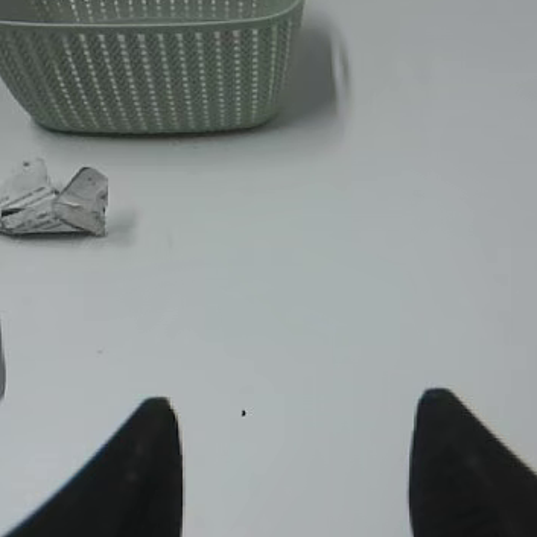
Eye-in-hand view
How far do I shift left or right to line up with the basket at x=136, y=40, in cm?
8.7 cm left.
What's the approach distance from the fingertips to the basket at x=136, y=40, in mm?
Around 356 mm.
